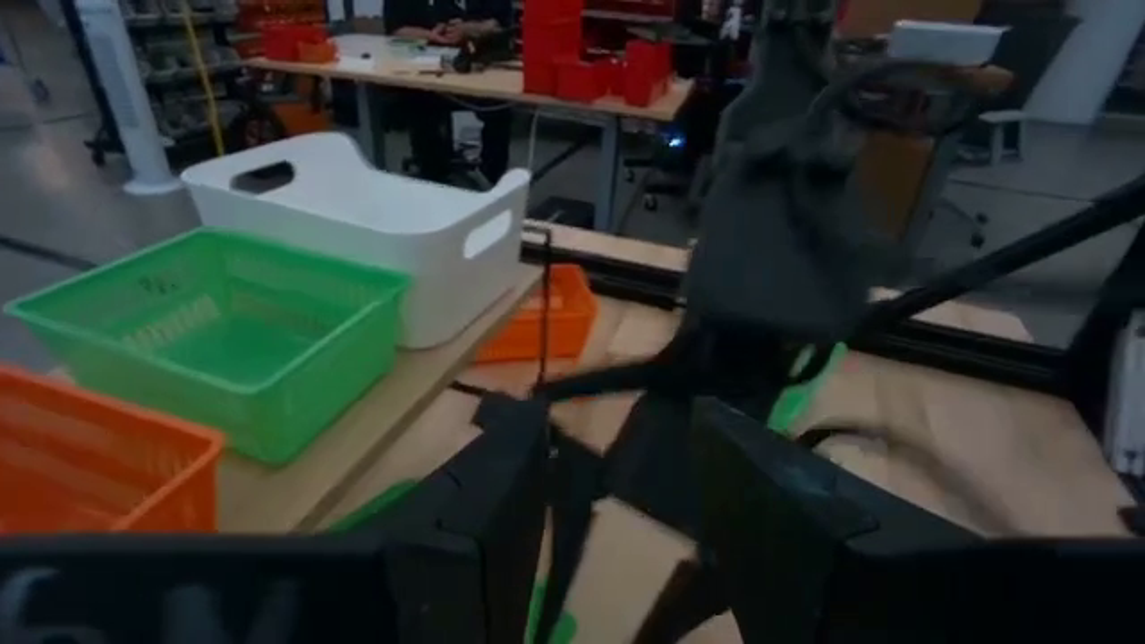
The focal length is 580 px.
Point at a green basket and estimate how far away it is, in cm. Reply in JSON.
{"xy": [228, 330], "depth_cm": 36.0}
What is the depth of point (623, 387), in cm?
25.7
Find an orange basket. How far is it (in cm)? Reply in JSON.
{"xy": [110, 464], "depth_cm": 22.6}
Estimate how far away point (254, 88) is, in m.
3.621
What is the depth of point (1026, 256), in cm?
56.6
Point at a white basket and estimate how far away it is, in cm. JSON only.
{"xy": [458, 220], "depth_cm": 31.6}
